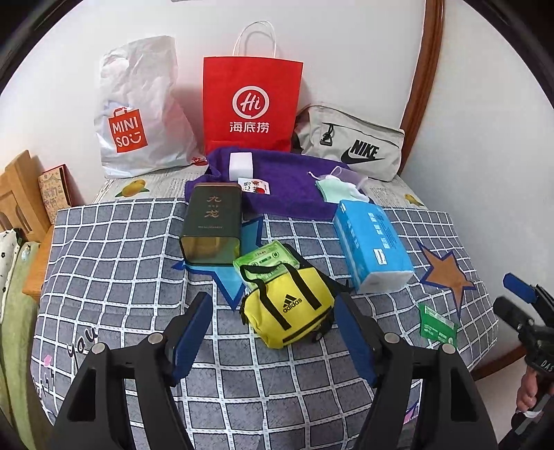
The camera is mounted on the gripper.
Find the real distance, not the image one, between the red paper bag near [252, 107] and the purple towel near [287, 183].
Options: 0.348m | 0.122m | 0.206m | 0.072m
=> 0.206m
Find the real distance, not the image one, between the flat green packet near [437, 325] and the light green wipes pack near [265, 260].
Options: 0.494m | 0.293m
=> 0.293m
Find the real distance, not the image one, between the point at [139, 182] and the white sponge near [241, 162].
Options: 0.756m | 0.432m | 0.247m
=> 0.247m
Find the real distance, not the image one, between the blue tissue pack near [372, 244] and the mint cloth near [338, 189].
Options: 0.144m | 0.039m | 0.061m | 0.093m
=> 0.144m
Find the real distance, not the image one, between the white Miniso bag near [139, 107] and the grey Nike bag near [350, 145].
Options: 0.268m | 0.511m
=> 0.511m
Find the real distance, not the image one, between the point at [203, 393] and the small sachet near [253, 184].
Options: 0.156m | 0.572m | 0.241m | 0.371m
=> 0.371m
